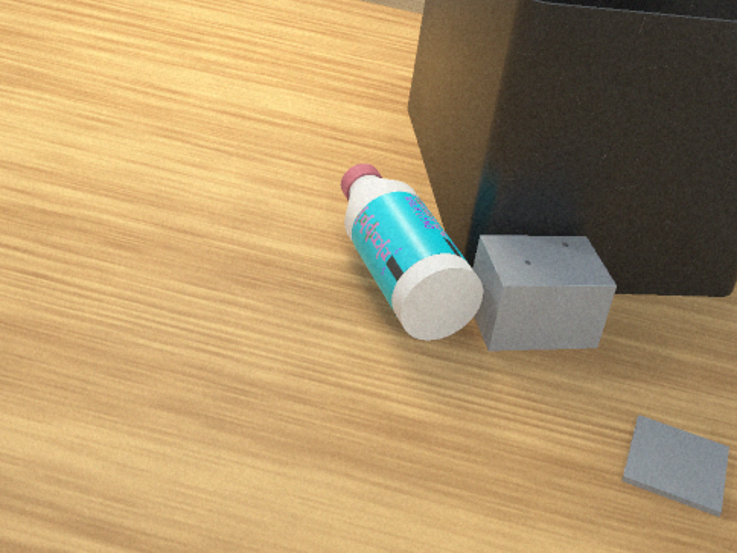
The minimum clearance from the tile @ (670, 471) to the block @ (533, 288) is 0.06 meters.
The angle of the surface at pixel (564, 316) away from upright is 0 deg.
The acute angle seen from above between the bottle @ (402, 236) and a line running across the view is 69 deg.
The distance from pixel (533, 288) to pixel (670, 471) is 0.13 meters.
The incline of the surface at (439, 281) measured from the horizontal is 89 deg.
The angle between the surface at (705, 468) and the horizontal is 0 deg.
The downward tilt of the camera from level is 36 deg.
